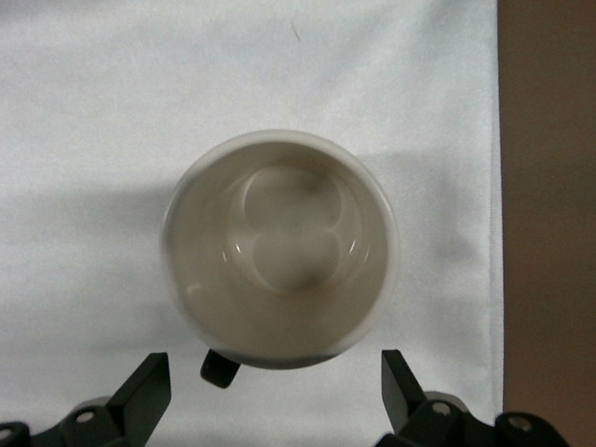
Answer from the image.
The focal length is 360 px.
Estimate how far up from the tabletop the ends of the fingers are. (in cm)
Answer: 6.1
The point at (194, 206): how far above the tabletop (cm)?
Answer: 3.7
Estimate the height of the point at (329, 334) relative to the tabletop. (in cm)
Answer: 3.1
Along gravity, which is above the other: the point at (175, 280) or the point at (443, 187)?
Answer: point at (175, 280)
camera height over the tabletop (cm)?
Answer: 22.0
